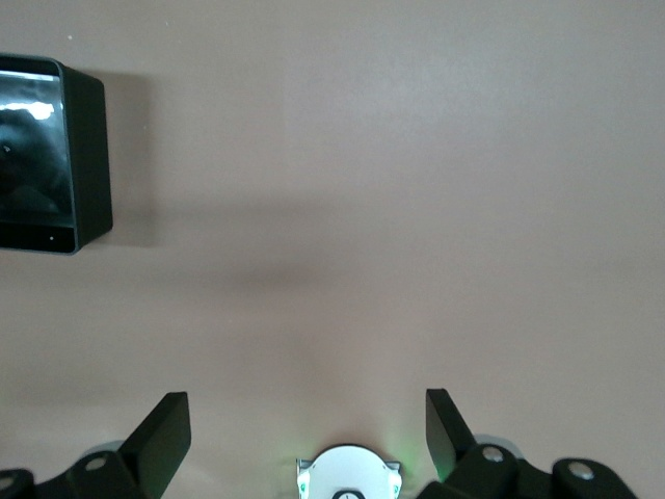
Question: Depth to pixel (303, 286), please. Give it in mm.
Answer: 640 mm.

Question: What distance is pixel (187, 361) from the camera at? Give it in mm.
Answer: 686 mm.

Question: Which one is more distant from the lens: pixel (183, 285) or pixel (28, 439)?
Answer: Pixel (28, 439).

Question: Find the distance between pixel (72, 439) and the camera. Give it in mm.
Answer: 742 mm.

